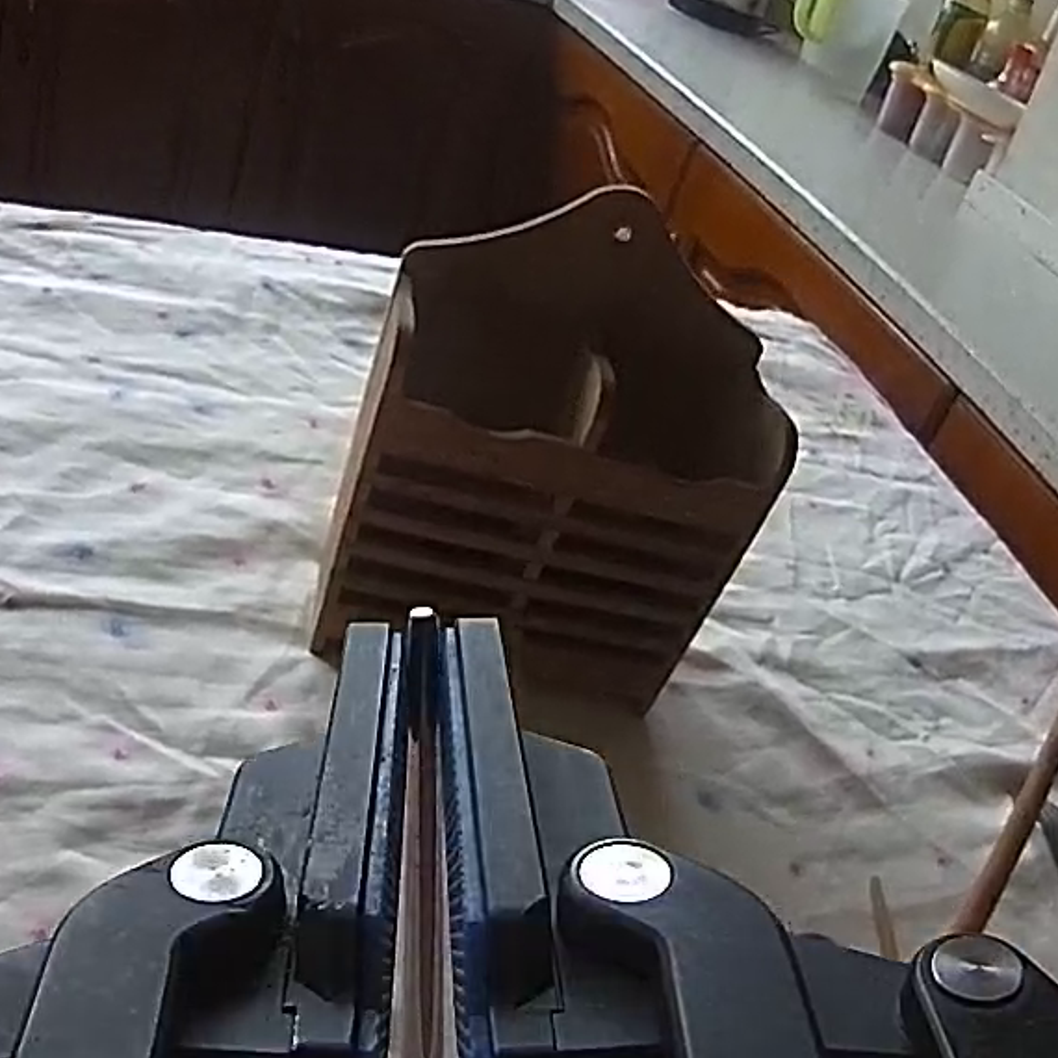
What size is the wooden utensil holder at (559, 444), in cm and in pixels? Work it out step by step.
Actual size: about 19.2 cm
Opposite edges: (519, 679), (634, 188)
Size in pixels = sqrt((634 - 519)^2 + (679 - 188)^2) = 504 px
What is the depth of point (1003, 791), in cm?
44.7
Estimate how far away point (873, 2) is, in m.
1.406
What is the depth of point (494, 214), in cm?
161.7
